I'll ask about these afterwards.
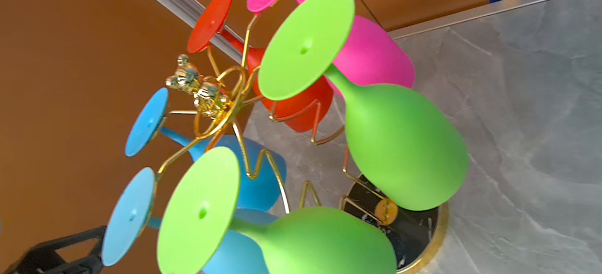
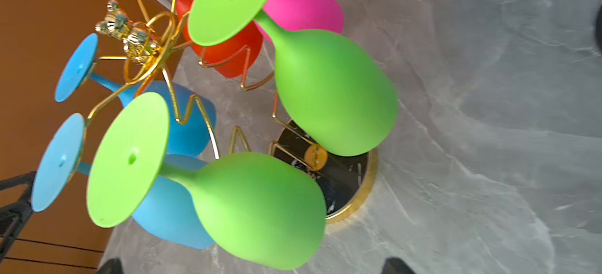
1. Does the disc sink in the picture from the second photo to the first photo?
Yes
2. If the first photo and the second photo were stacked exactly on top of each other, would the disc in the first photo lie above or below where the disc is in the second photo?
Below
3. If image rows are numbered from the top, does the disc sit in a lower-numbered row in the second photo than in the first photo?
Yes
